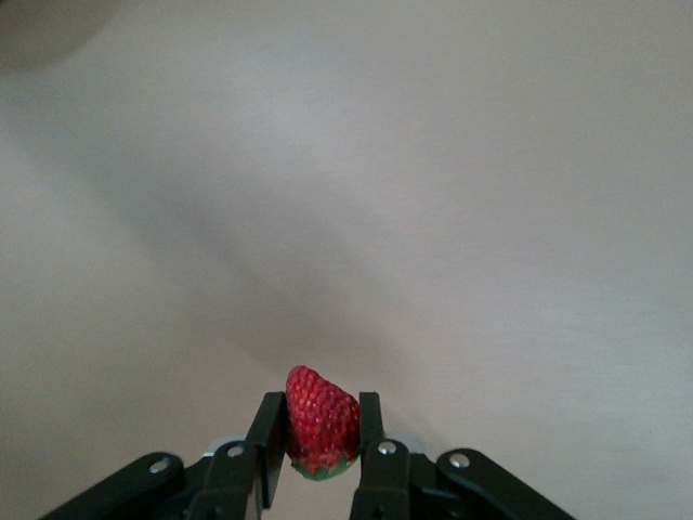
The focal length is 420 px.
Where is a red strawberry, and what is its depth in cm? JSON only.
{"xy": [323, 412], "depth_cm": 14.1}
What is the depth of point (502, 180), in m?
0.206
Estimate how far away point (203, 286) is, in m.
0.226
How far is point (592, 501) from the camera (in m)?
0.197
